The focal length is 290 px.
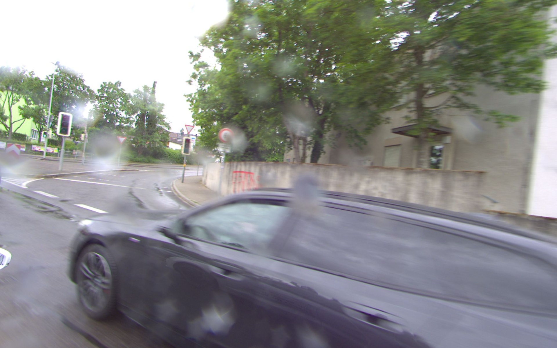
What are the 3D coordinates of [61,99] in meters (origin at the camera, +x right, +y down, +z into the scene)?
(-33.06, -11.94, 43.41)

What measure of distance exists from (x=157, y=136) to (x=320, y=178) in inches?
2006

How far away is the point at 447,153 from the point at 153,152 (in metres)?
58.9

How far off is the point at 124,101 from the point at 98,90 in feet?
13.9

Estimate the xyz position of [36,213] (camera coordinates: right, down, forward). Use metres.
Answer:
(-5.75, 0.73, 6.76)

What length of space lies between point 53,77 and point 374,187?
51538mm

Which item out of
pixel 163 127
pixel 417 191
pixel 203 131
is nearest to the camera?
pixel 417 191

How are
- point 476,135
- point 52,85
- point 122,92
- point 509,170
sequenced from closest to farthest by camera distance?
point 509,170, point 476,135, point 52,85, point 122,92

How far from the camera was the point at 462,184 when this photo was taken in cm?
678

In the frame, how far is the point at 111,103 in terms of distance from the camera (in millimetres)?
47690

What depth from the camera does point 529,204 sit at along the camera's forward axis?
9148mm

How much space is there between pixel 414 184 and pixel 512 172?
488 cm

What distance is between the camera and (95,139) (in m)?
50.2

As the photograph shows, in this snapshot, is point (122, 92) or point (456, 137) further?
point (122, 92)

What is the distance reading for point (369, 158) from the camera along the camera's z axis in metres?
17.5

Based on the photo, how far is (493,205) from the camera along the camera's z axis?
10.2 metres

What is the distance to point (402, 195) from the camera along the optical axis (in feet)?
25.3

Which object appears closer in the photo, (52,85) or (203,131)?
(203,131)

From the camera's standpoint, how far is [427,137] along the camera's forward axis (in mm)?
9475

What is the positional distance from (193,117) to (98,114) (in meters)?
35.9

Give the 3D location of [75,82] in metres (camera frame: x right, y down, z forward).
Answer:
(-32.62, -15.31, 45.73)

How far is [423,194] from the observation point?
734 cm

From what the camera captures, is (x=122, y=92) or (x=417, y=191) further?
(x=122, y=92)
